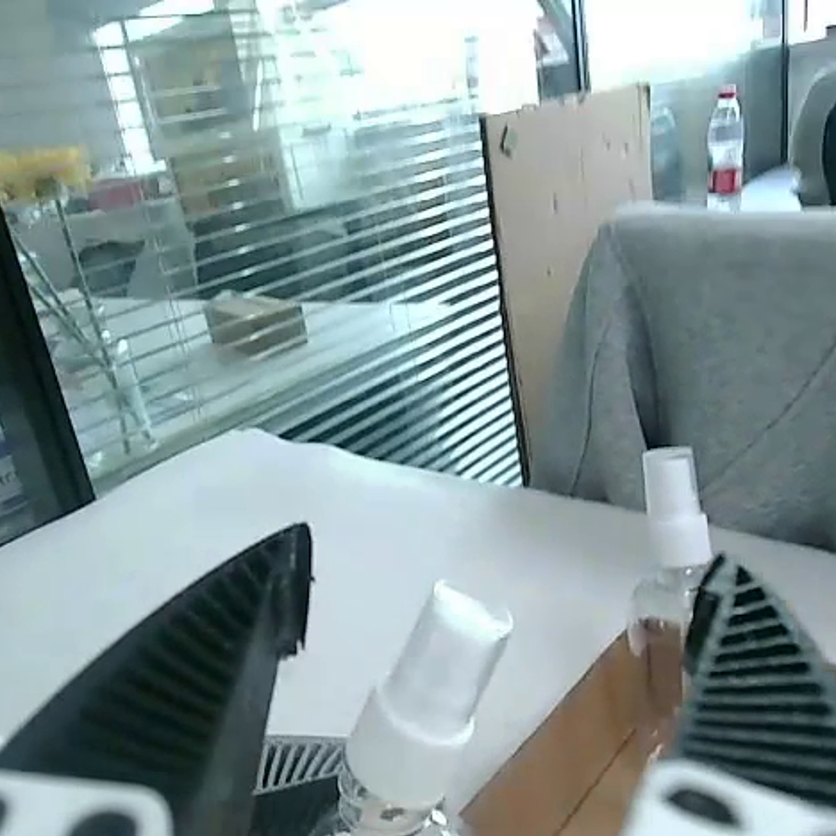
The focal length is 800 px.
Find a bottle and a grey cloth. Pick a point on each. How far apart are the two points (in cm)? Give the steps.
Bottle: at (672, 549), depth ≈ 32.0 cm
Grey cloth: at (760, 340), depth ≈ 45.9 cm
Difference across the image ≈ 14.0 cm
Depth difference = 45.9 - 32.0 = 13.9 cm
Total distance = √(difference across the image² + depth difference²) = √(14.0² + 13.9²) = 19.7 cm
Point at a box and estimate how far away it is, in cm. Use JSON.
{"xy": [556, 802], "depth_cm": 33.2}
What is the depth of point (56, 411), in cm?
79.4
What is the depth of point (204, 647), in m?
0.10
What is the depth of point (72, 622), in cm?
54.4
